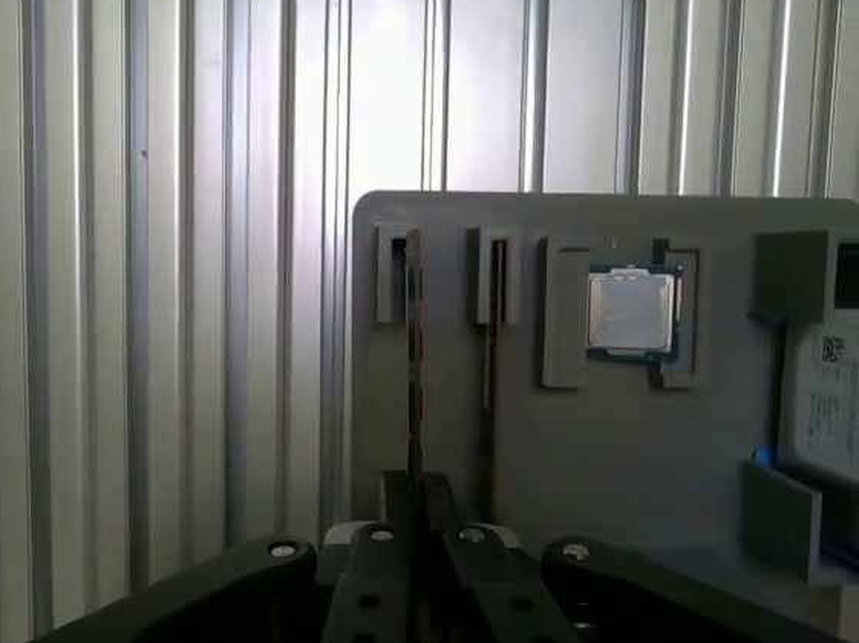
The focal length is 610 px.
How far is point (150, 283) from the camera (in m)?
0.24
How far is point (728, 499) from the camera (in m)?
0.24
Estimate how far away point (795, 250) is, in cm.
21.6
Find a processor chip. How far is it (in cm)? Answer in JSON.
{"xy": [633, 300], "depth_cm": 22.9}
